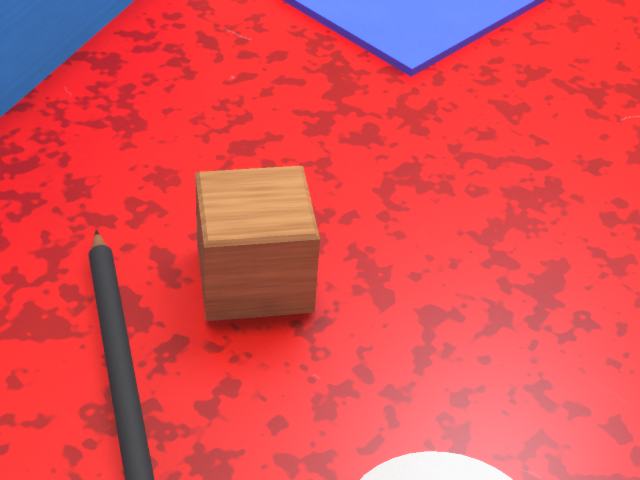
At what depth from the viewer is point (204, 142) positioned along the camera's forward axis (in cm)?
43.1

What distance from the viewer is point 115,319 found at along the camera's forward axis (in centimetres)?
35.2

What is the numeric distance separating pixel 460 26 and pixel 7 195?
211 millimetres

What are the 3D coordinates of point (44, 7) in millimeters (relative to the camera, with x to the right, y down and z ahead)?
(-108, -91, 439)

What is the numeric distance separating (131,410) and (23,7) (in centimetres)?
18.0

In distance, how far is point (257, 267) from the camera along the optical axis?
1.145 ft

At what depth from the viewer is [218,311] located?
360 millimetres

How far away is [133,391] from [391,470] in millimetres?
82

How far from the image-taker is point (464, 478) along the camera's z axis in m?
0.302

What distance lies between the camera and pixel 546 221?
409 mm

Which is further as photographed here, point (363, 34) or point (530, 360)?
point (363, 34)

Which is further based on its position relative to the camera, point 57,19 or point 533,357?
point 57,19

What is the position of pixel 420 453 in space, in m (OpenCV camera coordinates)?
(0.027, 0.058, 0.307)

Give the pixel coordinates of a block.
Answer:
(256, 242)

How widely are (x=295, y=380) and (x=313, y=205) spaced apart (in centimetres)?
8.2

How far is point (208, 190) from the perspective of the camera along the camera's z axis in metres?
0.357

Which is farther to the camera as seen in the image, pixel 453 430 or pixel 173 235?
pixel 173 235

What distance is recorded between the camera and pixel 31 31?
437 millimetres
